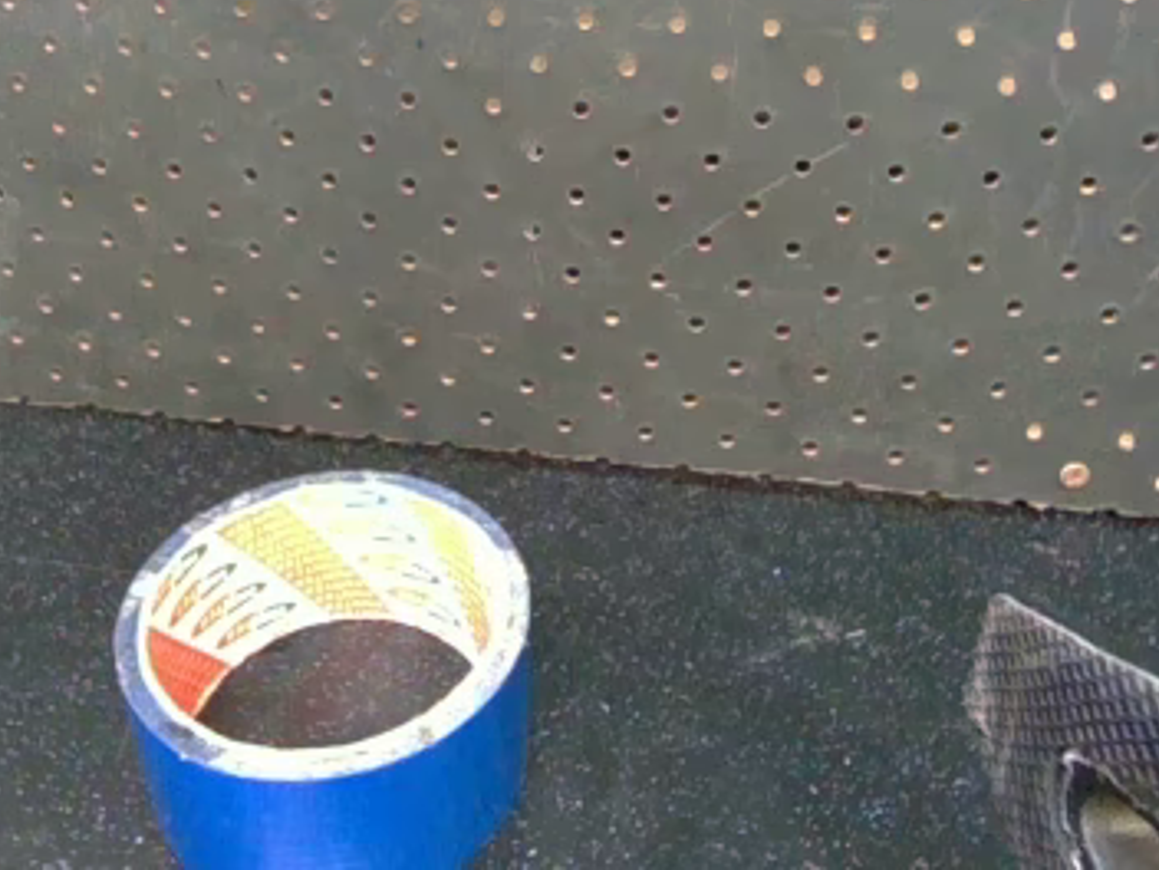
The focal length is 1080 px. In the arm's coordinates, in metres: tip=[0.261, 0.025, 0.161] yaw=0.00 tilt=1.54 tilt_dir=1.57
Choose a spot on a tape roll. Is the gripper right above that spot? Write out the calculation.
Tape roll: pixel (367, 772)
Going straight down, the gripper lands: below the picture
Error right in the picture ≈ -0.021 m
Error up in the picture ≈ 0.059 m
Picture right, in the arm's axes = (cos(yaw), sin(yaw)) = (cos(0.00), sin(0.00)) = (1.000, 0.000)
Picture up, in the arm's axes = (-sin(yaw), cos(yaw)) = (0.000, 1.000)
Move = error right × picture right + error up × picture up = -0.021 × (1.000, 0.000) + 0.059 × (0.000, 1.000) = (-0.021, 0.059) m
Goal = tip + move = (0.261, 0.025) + (-0.021, 0.059) = (0.240, 0.084) m
Distance to move = √((-0.021)² + 0.059²) = 0.063 m
Lined up (within 0.02 m)? 0.063 ≥ 0.02, so no
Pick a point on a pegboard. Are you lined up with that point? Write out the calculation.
Pegboard: pixel (828, 90)
Going straight down, the gripper lands: below the picture
Error right in the picture ≈ 0.094 m
Error up in the picture ≈ 0.215 m
Picture right, in the arm's axes = (cos(yaw), sin(yaw)) = (cos(0.00), sin(0.00)) = (1.000, 0.000)
Picture up, in the arm's axes = (-sin(yaw), cos(yaw)) = (0.000, 1.000)
Move = error right × picture right + error up × picture up = 0.094 × (1.000, 0.000) + 0.215 × (0.000, 1.000) = (0.094, 0.215) m
Goal = tip + move = (0.261, 0.025) + (0.094, 0.215) = (0.355, 0.240) m
Distance to move = √(0.094² + 0.215²) = 0.235 m
Lined up (within 0.02 m)? 0.235 ≥ 0.02, so no
